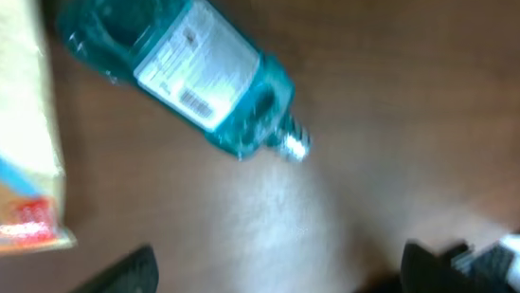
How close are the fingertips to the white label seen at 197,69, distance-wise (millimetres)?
134 millimetres
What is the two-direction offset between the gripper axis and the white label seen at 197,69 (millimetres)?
50 millimetres left, 34 millimetres up
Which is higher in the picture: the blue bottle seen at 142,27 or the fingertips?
the blue bottle seen at 142,27
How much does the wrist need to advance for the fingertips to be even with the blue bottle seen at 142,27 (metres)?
0.108 metres
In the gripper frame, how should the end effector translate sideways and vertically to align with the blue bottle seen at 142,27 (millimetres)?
75 millimetres left, 59 millimetres up
